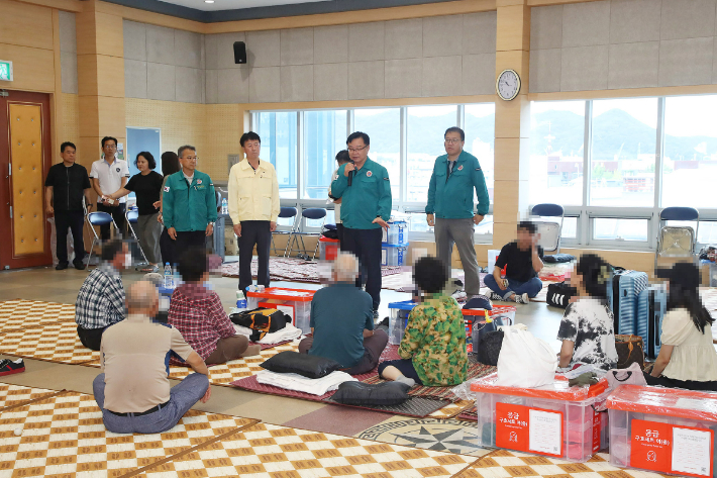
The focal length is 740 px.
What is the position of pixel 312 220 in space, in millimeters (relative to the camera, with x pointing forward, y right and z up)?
(13008, -811, 321)

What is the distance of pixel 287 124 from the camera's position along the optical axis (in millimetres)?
13000

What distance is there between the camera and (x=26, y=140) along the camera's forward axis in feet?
34.8

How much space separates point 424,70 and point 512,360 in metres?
8.31

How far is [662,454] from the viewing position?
3516 mm

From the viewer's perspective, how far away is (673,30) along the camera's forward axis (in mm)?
9789

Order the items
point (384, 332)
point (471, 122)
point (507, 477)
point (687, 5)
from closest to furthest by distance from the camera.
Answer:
point (507, 477) → point (384, 332) → point (687, 5) → point (471, 122)

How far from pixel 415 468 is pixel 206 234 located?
4.52 meters

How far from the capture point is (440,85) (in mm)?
11391

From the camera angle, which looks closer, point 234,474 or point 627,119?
point 234,474

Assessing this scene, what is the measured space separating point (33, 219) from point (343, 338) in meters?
7.46

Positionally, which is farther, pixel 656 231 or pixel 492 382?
pixel 656 231

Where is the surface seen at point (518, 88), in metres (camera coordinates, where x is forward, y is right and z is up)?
(10.48, 2.28, 2.14)

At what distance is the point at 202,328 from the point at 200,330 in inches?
0.8

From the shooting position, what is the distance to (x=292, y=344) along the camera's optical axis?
6312mm

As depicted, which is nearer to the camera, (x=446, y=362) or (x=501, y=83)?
(x=446, y=362)

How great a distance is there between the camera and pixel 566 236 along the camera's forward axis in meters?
11.2

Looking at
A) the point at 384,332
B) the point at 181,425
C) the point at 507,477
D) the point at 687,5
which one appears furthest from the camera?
the point at 687,5

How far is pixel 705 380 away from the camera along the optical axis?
4.03m

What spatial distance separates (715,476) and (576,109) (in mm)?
8279

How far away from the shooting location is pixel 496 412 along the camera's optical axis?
12.7ft

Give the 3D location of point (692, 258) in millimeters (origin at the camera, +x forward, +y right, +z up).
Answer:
(4320, 1957, -113)

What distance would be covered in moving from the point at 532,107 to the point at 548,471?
27.3 ft
